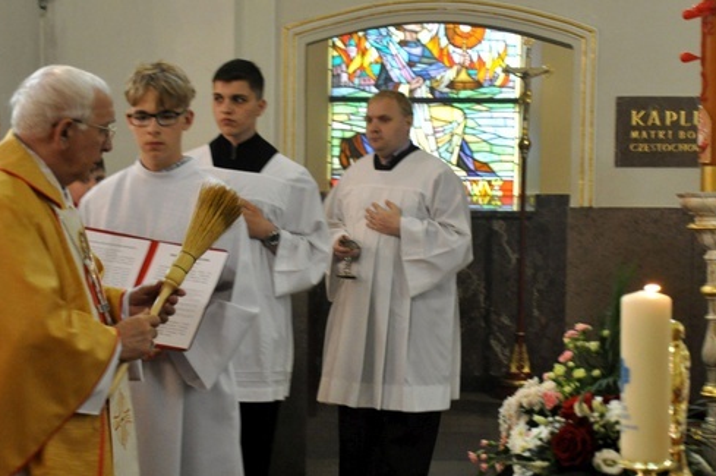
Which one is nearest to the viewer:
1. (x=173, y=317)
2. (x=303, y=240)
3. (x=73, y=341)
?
(x=73, y=341)

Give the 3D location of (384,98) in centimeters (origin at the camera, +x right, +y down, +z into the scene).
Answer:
(12, -64, 606)

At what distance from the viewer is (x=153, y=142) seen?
4330mm

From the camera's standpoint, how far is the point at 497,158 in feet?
36.5

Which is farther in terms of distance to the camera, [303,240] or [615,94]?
[615,94]

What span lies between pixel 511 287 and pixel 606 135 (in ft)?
9.76

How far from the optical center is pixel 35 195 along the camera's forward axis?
10.0 ft

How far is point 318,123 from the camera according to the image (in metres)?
10.9

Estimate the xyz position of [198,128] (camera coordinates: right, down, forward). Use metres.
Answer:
(-0.94, -0.65, 7.72)

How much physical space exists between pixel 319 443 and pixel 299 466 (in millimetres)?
1895

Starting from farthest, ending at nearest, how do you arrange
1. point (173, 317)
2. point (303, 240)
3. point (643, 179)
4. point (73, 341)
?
point (643, 179)
point (303, 240)
point (173, 317)
point (73, 341)

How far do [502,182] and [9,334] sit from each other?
27.7ft

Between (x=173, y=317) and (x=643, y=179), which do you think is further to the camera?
(x=643, y=179)

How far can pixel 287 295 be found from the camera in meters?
5.68

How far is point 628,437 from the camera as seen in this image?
2415 mm

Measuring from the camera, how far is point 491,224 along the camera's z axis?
10624 millimetres

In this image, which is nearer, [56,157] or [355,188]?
[56,157]

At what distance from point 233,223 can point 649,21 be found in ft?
15.1

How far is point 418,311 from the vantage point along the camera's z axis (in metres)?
6.04

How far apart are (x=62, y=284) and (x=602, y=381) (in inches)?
50.5

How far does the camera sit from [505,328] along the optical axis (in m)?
10.6

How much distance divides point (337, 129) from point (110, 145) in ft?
25.4

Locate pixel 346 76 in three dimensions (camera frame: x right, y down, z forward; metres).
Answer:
(-0.10, -1.36, 11.05)
